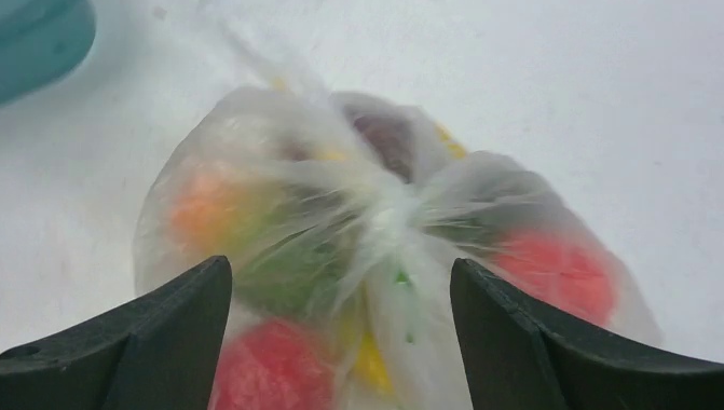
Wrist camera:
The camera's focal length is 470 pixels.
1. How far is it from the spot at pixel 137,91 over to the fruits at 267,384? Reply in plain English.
approx 24.2 centimetres
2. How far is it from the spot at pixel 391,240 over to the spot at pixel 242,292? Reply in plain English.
approx 8.2 centimetres
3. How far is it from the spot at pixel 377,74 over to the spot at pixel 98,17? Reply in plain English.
approx 22.4 centimetres
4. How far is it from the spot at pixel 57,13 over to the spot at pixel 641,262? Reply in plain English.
approx 42.7 centimetres
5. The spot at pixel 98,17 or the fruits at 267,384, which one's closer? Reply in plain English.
That would be the fruits at 267,384.
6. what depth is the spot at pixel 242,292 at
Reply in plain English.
23.7 centimetres from the camera.
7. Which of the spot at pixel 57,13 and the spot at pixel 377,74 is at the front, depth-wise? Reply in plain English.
The spot at pixel 57,13 sits closer.
